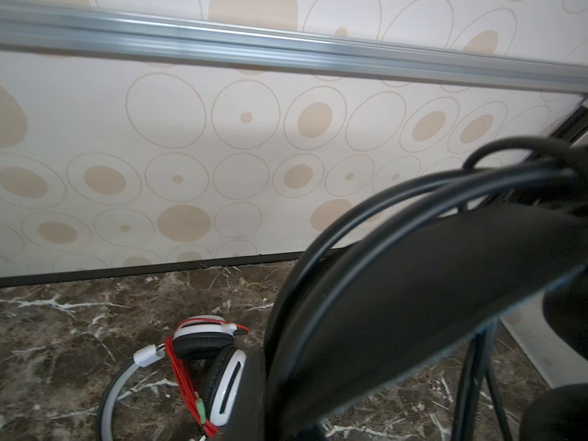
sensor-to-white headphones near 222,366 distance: 34.6 cm
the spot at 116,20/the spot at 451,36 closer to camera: The spot at 116,20
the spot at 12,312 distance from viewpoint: 39.9 cm
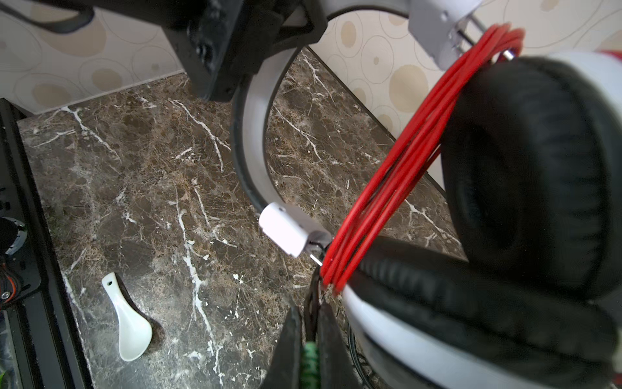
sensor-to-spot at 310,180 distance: 49.2 cm
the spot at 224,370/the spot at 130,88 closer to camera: The spot at 224,370
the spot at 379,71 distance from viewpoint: 57.3 cm
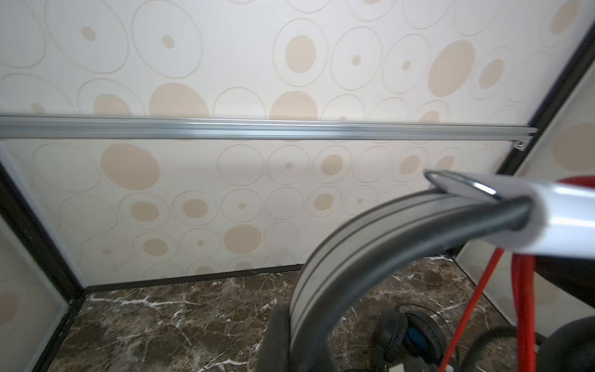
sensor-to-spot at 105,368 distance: 46.3 cm
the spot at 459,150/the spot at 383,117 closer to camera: The spot at 383,117
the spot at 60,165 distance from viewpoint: 43.9 cm
